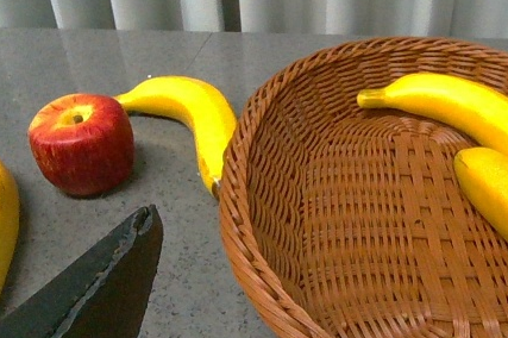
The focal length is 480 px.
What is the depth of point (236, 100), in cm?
47.9
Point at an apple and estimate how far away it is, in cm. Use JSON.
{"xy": [81, 132], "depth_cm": 32.5}
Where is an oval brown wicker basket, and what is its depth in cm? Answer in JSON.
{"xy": [388, 287], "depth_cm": 26.2}
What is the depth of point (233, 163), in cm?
27.1
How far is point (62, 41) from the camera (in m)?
0.613
